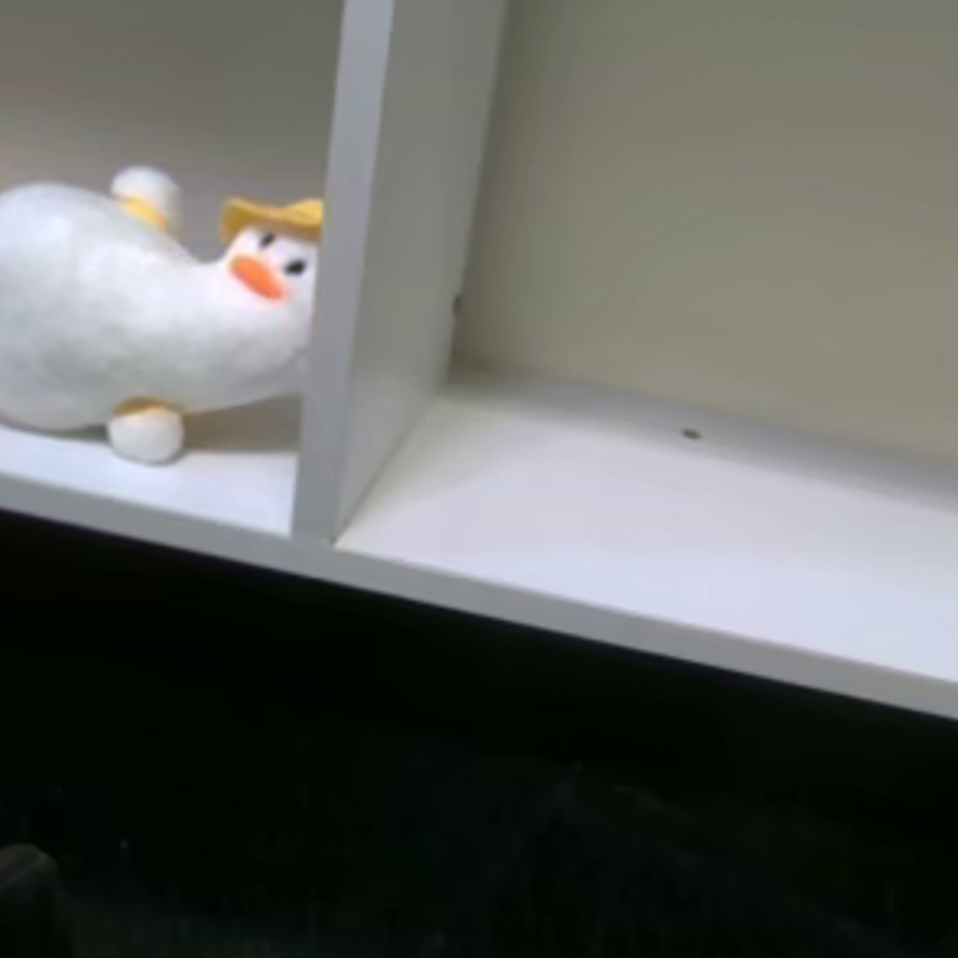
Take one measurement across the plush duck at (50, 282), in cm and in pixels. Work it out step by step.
Real size ≈ 7.5 cm
Edge pixels: (25, 424), (67, 188)
Apparent size = √((67 - 25)² + (424 - 188)²) = 240 px
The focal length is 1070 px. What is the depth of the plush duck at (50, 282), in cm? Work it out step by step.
Depth = focal length · real size / apparent size = 1070 · 7.5 / 240 = 33.4 cm
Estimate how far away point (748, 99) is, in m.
0.42
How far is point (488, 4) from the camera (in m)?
0.37
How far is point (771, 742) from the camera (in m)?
0.41
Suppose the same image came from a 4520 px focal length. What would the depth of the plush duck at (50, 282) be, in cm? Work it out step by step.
Depth = focal length · real size / apparent size = 4520 · 7.5 / 240 = 141.2 cm
